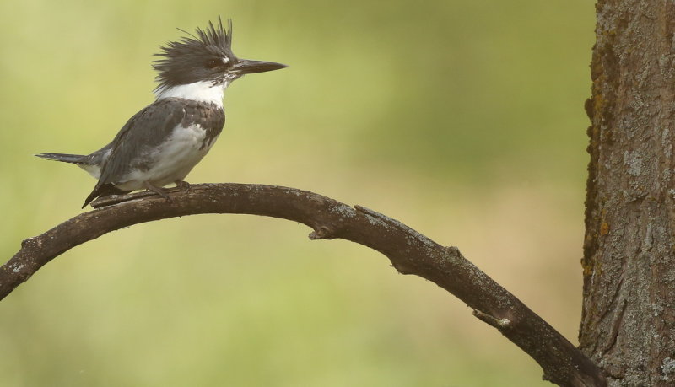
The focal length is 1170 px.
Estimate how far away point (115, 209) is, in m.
0.891
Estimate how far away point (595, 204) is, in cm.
93.6
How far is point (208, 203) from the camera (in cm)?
90.5
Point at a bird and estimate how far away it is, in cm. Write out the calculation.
Location: (170, 117)
Edge pixels: (84, 206), (231, 21)
Size in pixels = √((231 - 84)² + (206 - 21)²) = 236 px
Real size ≈ 22.0 cm
Distance from the camera = focal length · real size / size in pixels = 1170 · 22.0 / 236 = 109.1 cm
